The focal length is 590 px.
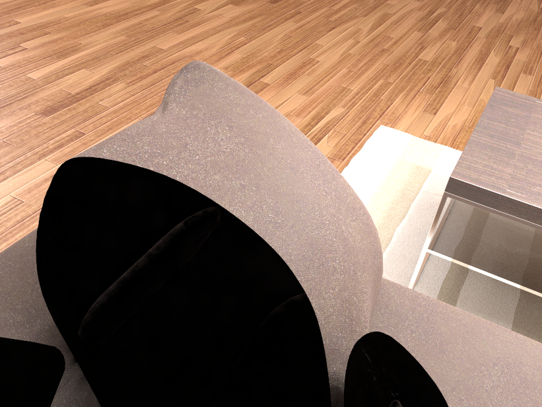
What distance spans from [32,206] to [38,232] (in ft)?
5.16

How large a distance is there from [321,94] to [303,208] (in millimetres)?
2662

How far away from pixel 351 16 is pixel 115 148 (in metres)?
4.31

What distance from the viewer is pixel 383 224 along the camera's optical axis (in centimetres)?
252

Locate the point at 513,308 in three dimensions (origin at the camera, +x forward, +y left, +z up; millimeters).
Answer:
(2187, -894, -389)

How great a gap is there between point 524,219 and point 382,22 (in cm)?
340

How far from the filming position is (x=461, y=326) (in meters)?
1.29

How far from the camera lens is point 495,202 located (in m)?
1.78

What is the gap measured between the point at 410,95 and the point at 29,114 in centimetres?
223

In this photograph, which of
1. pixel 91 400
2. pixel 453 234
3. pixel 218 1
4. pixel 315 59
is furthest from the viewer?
pixel 218 1

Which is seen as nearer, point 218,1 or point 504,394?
point 504,394

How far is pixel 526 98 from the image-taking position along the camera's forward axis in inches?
94.2

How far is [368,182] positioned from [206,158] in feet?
6.32

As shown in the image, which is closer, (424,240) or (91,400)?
(91,400)

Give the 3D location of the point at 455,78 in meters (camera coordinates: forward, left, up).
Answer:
(4.02, -1.24, 0.84)

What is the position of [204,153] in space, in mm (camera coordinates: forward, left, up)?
(948, 107, 81)

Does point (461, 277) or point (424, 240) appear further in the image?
point (424, 240)

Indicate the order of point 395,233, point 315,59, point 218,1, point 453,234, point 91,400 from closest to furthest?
point 91,400 < point 453,234 < point 395,233 < point 315,59 < point 218,1

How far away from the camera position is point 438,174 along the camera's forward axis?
9.58ft

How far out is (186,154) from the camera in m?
0.93

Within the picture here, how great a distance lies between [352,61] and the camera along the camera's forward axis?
4.03 metres

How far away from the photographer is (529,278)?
1.92 meters

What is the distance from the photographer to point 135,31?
3.98 m
